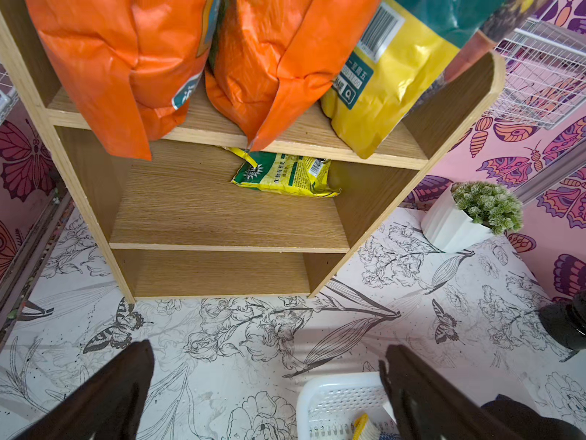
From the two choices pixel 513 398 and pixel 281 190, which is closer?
pixel 281 190

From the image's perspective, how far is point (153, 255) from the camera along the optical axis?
0.41m

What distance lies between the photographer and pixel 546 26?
16.58 inches

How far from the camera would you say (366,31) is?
0.17 m

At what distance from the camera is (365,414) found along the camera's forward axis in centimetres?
38.8

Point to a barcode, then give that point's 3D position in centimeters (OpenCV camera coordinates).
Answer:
(378, 27), at (5.5, -11.8, 16.7)

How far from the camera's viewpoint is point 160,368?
1.131ft

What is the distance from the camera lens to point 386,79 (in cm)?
17.2

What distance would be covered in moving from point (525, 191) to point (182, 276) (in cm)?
93.8

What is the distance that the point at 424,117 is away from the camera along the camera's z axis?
242mm

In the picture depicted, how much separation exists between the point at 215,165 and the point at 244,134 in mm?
201

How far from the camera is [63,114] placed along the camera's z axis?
14.3 centimetres

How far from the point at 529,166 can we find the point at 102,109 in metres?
0.93

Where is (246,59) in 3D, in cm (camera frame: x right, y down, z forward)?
(-2.7, -8.6, 13.8)

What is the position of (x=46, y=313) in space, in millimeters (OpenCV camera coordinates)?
(-367, 130, 336)

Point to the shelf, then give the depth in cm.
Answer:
(226,205), 32.8 cm

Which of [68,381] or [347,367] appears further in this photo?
[347,367]

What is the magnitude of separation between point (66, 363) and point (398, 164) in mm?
474

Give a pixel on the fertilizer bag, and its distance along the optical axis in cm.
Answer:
(285, 180), 34.4 cm

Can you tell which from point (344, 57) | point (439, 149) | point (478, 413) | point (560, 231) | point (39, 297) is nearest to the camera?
point (478, 413)
